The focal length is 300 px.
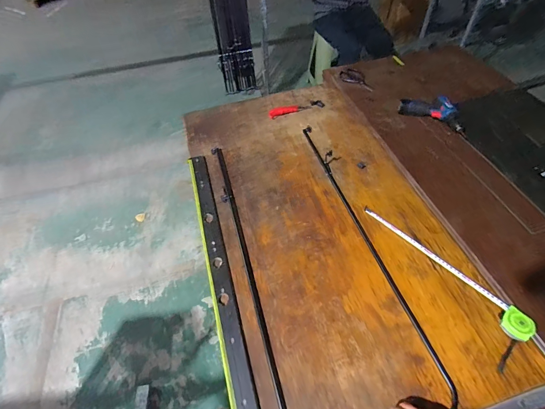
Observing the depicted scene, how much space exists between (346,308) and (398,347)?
0.130 metres

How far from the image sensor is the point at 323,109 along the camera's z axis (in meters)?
1.184

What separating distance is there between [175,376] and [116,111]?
1998 mm

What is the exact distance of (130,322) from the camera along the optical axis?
149.2 cm

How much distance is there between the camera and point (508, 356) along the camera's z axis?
631 millimetres

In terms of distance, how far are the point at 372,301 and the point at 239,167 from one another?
571 millimetres

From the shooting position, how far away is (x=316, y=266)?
2.563 feet

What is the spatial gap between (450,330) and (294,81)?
2500 millimetres

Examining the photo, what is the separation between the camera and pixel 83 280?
163.8 cm

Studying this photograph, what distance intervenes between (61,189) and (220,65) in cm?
139.1

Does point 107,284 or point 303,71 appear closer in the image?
point 107,284

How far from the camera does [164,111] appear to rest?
2.459 metres

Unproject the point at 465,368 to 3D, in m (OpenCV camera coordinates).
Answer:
(0.396, 0.336, 0.622)

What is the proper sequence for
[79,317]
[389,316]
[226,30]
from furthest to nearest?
1. [226,30]
2. [79,317]
3. [389,316]

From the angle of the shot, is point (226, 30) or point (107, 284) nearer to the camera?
point (107, 284)

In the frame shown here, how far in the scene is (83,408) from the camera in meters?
1.269

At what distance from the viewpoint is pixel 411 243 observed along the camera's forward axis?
2.596 ft

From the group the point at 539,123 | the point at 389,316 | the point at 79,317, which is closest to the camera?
the point at 389,316

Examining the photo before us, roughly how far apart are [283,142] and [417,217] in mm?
500

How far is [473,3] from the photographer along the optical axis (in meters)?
2.101

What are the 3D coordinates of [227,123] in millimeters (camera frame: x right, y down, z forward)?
(-172, -309, 1162)

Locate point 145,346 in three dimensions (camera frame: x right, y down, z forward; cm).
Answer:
(-59.6, 66.2, 141.9)
